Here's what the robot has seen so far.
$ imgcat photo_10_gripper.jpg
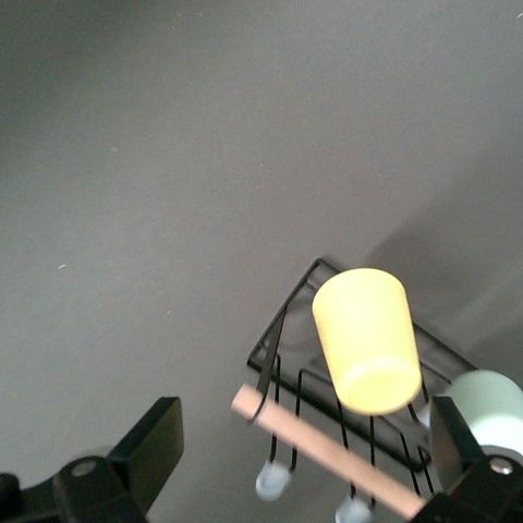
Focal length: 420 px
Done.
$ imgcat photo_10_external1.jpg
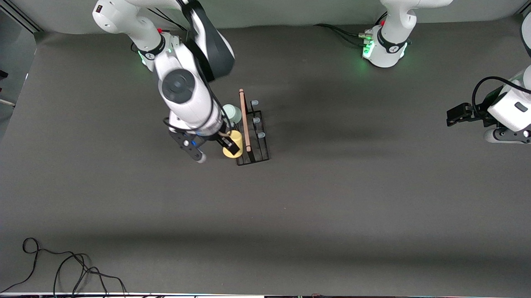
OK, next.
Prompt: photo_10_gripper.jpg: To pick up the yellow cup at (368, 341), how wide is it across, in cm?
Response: Close to 6.5 centimeters.

